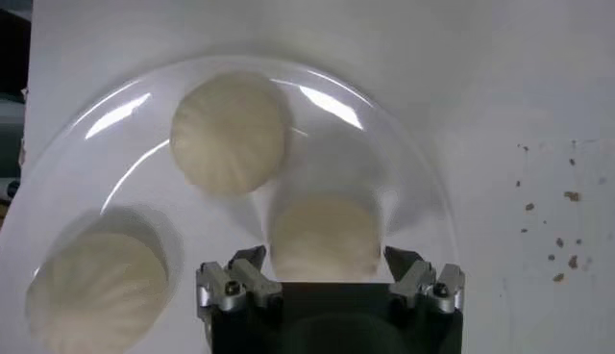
nearer of the point at (x=25, y=261) and the point at (x=429, y=85): The point at (x=25, y=261)
distance from camera to the point at (x=590, y=143): 27.4 centimeters
closer one (the point at (x=238, y=76), the point at (x=472, y=59)): The point at (x=238, y=76)
